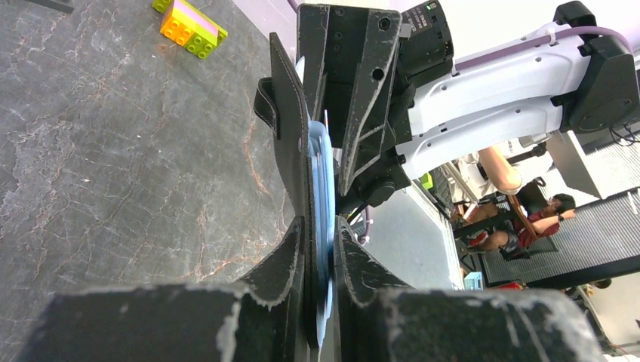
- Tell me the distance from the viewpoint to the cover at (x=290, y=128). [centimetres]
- Close to 15.4 centimetres.
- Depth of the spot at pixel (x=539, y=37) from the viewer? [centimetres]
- 33.1 centimetres from the camera.
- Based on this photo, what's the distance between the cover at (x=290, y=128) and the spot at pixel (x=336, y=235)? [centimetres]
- Close to 6.3 centimetres.
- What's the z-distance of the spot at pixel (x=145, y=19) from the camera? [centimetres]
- I'd estimate 40.2 centimetres.
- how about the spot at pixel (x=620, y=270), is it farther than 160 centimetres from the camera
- yes
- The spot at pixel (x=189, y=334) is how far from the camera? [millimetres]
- Approximately 32 millimetres.
